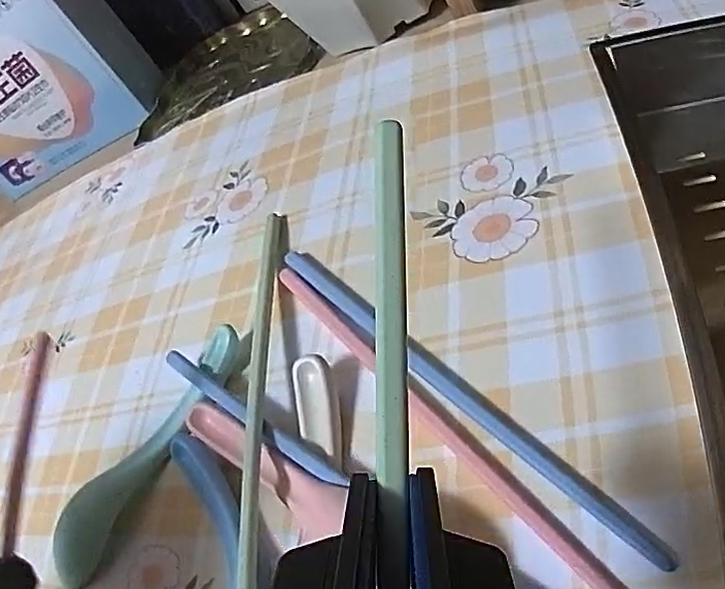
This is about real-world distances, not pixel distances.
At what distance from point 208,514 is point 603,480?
156mm

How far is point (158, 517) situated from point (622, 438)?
0.193 meters

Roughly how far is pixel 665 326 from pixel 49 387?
34.6cm

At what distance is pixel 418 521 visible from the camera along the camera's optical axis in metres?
0.098

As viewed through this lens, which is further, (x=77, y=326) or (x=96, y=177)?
(x=96, y=177)

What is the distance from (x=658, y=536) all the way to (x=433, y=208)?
184mm

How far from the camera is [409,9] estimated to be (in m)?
0.473

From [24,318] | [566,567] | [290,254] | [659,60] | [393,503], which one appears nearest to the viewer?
[393,503]

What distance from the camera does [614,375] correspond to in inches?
7.99

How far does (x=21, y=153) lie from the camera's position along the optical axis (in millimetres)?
682

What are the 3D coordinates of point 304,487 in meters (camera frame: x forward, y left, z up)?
(0.216, 0.021, -0.068)

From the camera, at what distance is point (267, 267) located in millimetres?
320

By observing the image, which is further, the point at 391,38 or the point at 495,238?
the point at 391,38

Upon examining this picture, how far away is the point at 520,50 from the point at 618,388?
236mm

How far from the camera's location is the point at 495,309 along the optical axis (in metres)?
0.244

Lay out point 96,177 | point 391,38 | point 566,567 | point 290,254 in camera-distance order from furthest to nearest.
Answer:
point 96,177
point 391,38
point 290,254
point 566,567

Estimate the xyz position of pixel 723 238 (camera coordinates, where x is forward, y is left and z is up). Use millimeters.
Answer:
(212, -135, 23)

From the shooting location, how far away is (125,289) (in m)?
0.387

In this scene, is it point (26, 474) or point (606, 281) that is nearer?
point (606, 281)

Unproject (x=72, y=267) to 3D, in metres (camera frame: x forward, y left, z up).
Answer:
(0.450, 0.221, 0.024)

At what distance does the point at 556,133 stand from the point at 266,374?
0.179 meters

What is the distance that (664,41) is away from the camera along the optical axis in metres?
0.245

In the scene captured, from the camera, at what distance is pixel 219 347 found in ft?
0.939
